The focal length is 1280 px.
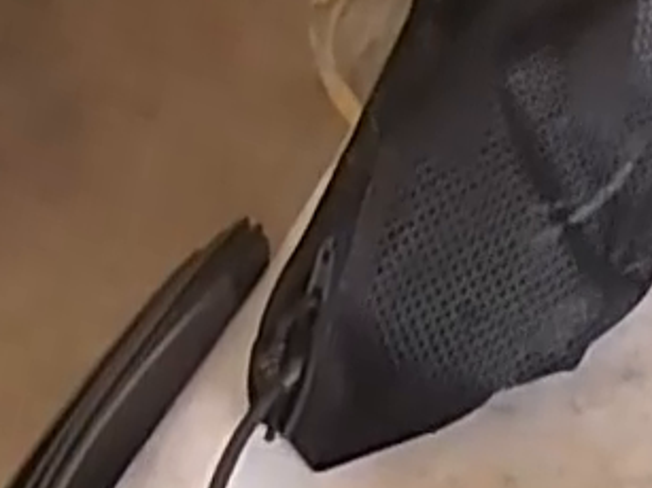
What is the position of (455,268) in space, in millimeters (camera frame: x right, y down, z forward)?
(44, 8, 433)

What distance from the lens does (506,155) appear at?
43.7 centimetres

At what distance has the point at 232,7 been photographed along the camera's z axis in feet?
4.836

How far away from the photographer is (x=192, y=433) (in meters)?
0.480

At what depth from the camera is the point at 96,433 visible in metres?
0.472

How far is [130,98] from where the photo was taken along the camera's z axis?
1.409m

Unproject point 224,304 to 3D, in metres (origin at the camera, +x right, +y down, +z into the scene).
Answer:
(-0.038, 0.024, 0.504)

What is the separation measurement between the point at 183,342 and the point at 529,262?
13.9 cm

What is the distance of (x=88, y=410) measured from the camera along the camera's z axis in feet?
1.556

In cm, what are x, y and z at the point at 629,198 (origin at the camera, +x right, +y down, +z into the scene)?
(10.9, -1.7, 45.5)

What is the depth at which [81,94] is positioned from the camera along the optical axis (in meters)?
1.418

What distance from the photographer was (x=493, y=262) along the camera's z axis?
436mm

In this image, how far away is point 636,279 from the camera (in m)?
0.458

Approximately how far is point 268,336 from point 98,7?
1121 millimetres
